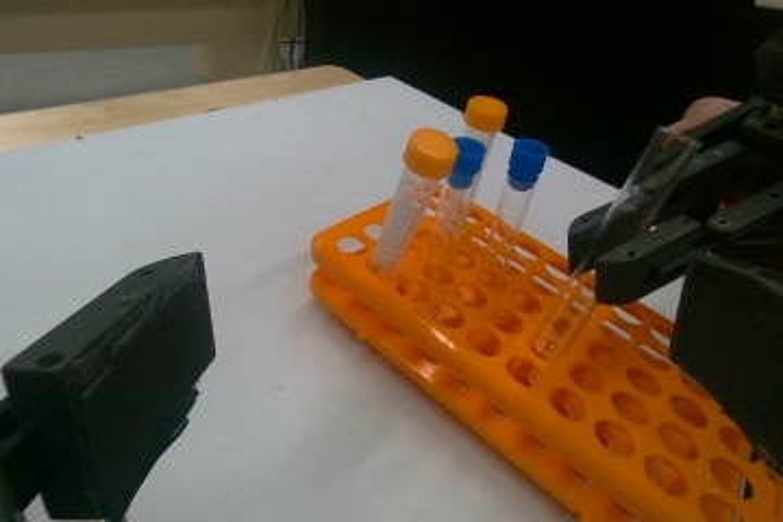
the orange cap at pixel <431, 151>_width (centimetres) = 2.0
